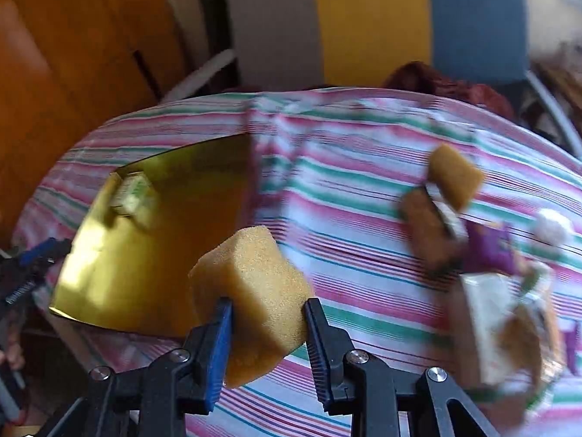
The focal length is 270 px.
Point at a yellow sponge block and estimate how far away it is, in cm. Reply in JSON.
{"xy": [248, 269], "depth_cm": 11.6}
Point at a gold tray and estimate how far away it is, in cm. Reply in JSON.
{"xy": [122, 279], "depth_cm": 33.3}
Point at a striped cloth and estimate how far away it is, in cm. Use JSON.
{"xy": [339, 155], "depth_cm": 35.8}
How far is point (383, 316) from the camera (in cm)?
22.8
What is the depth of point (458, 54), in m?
0.533
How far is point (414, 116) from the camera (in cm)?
34.7
